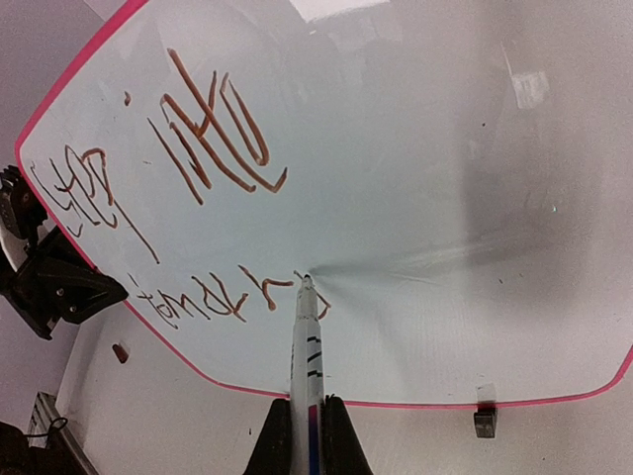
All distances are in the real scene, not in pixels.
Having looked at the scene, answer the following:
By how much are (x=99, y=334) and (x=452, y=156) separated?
2.022 ft

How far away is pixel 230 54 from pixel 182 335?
0.220 m

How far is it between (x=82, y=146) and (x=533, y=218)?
0.201 metres

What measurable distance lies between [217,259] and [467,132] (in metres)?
0.128

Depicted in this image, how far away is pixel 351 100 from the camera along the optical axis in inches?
3.77

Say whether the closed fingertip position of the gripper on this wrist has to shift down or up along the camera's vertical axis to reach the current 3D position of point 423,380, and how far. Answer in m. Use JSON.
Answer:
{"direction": "down", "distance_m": 0.037}

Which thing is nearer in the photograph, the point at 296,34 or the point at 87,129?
the point at 296,34

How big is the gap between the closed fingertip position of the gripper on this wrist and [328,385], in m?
0.149

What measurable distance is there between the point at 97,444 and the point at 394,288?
1.730ft

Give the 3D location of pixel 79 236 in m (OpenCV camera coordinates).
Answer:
(-0.162, -0.002, 0.203)

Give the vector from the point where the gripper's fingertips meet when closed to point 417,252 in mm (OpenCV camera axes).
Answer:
(40, -46, 33)

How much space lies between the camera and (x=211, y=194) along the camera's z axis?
0.138m

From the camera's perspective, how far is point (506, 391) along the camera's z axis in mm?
177

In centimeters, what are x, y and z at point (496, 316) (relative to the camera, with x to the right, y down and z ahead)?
(8.5, 3.5, 13.6)

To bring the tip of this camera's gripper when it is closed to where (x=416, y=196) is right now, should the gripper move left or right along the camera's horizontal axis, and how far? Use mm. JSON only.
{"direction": "right", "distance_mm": 34}

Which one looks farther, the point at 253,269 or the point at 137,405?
the point at 137,405

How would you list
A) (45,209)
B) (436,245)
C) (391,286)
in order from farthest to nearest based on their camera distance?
(45,209) → (391,286) → (436,245)

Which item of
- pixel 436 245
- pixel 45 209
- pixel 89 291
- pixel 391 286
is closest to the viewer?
pixel 436 245

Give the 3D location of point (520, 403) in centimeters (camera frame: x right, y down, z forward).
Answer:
(14.4, 11.2, 18.3)

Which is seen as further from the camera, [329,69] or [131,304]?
[131,304]

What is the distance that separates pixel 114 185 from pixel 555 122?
18.8 cm

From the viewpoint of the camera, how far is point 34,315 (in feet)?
0.707

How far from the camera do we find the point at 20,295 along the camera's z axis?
201 millimetres

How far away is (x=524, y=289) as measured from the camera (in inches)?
4.78

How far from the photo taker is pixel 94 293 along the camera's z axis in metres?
0.242

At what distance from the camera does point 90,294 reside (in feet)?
0.798

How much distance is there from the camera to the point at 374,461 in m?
0.227
